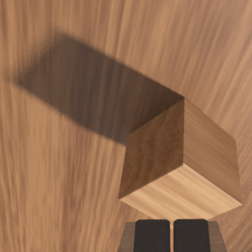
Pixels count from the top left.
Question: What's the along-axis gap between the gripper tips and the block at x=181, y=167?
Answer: 0.05 metres or so.

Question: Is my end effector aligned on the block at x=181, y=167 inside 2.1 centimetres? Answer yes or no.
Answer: no

